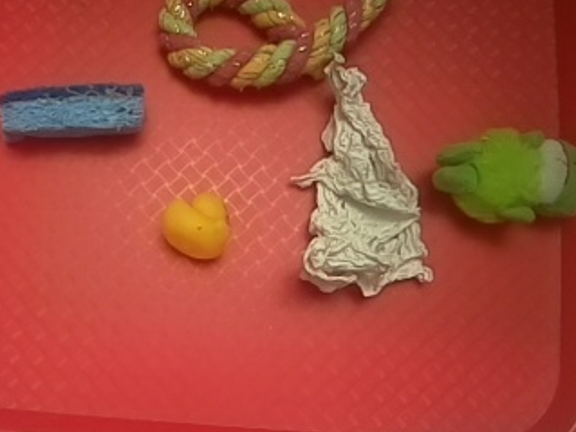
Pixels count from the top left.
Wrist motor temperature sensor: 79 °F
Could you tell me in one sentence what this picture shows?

A red tray holds a blue sponge-like block, a small yellow toy, a crumpled whitish piece of material, a fuzzy green toy and a colorful twisted rope-like item.

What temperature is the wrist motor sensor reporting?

The wrist motor temperature sensor reads 79 °F.

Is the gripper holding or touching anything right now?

No gripper is visible in the photo, so nothing can be seen being held or touched.

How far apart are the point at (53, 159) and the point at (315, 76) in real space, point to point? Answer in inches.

5.5 inches

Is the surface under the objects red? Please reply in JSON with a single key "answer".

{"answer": "yes"}

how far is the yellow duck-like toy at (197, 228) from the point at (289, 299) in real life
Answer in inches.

2.3 inches

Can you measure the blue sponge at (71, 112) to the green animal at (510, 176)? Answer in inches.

8.1 inches

